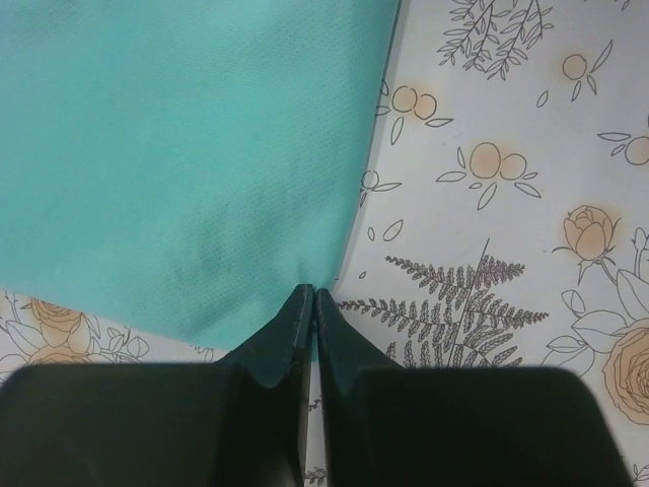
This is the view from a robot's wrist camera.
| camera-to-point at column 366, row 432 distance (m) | 0.031 |
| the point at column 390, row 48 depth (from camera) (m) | 0.144 |
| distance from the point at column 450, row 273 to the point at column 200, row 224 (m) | 0.096 |
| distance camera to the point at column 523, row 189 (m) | 0.141 |
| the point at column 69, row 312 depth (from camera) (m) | 0.169 |
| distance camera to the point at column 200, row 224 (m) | 0.153 |
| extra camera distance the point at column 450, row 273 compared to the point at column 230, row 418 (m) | 0.115 |
